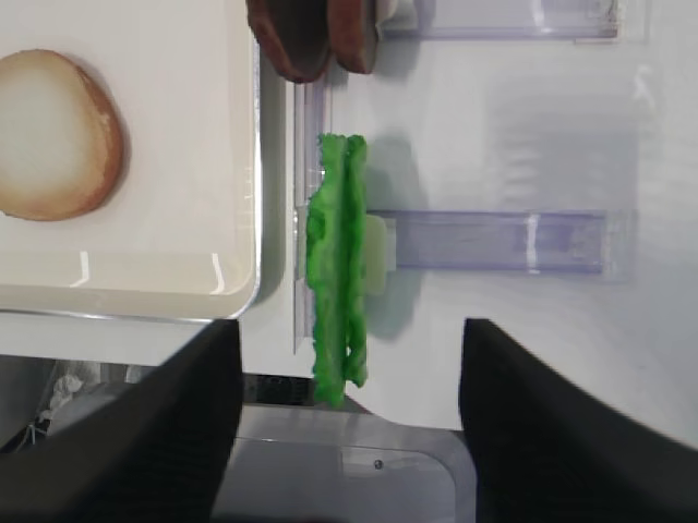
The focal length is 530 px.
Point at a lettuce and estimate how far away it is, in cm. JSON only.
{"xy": [337, 263], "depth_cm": 19.6}
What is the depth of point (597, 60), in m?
0.28
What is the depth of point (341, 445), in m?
0.59
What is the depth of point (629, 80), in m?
0.28
